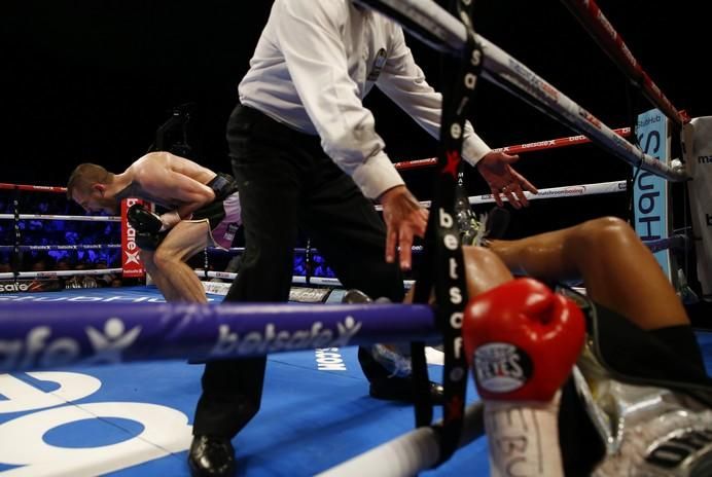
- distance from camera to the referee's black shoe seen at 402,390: 1.78 meters
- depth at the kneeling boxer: 2.94 meters
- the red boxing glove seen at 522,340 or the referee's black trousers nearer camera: the red boxing glove
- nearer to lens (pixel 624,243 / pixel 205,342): pixel 205,342
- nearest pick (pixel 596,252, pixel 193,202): pixel 596,252
